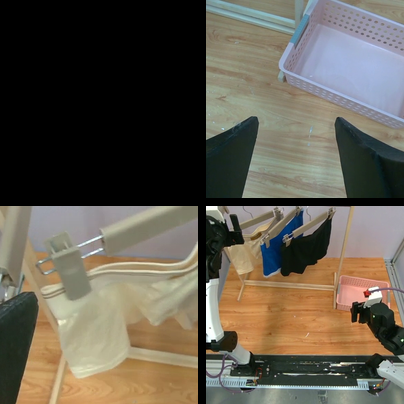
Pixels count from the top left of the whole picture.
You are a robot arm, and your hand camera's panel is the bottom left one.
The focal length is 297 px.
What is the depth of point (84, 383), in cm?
60.7
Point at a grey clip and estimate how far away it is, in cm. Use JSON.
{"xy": [73, 272], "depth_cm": 23.9}
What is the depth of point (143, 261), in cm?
77.0
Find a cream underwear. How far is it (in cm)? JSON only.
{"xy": [107, 321], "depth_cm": 32.1}
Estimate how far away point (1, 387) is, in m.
0.110
